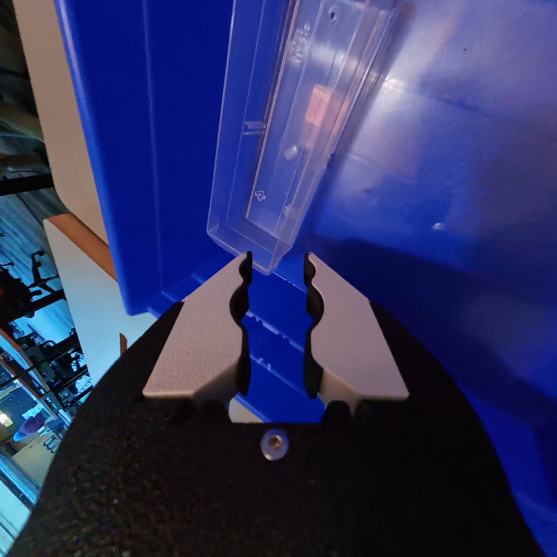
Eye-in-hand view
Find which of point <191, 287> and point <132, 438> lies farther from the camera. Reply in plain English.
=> Looks like point <191, 287>.
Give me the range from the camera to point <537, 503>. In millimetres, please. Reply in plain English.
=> Around 136 mm.
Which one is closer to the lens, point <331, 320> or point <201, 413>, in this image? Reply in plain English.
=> Point <201, 413> is closer.
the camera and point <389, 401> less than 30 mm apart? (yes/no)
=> no
